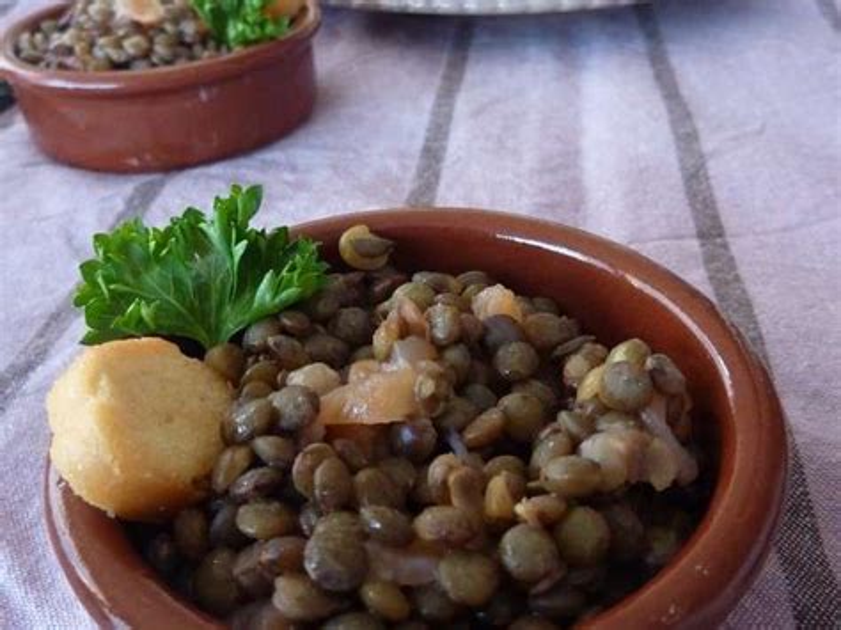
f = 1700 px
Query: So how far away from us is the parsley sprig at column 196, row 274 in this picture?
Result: 27.3 cm
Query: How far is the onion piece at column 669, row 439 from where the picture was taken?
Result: 24.9 cm
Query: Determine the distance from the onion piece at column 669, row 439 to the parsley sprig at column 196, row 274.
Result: 8.0 cm
